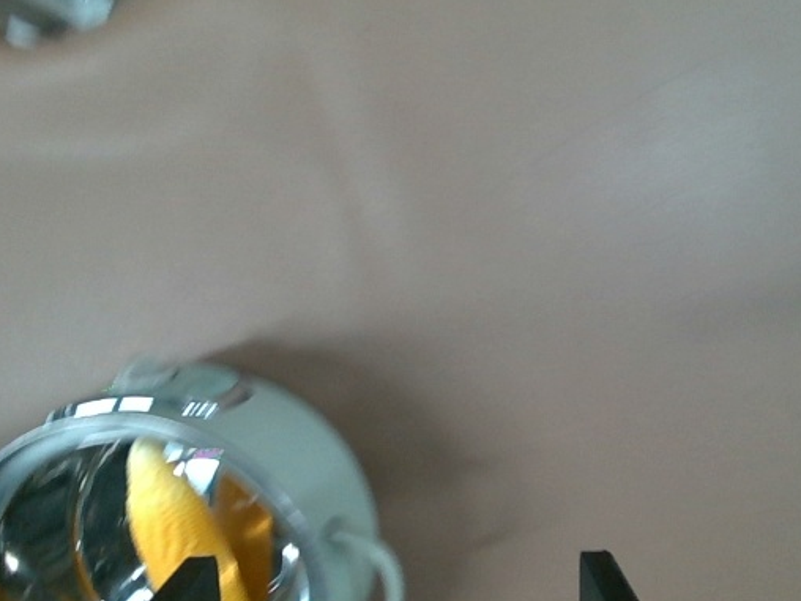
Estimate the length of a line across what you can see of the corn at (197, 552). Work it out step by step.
Real size ~ 5.1 cm
Endpoints: (148, 577), (226, 538)
Size in pixels = sqrt((226 - 148)**2 + (577 - 538)**2) = 87 px
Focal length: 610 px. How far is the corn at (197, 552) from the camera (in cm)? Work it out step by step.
Depth = focal length * real size / size in pixels = 610 * 5.1 / 87 = 35.8 cm
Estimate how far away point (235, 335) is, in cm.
46.3
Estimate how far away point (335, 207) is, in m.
0.442
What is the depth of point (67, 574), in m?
0.411
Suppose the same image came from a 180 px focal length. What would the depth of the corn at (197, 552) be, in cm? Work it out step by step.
Depth = focal length * real size / size in pixels = 180 * 5.1 / 87 = 10.6 cm
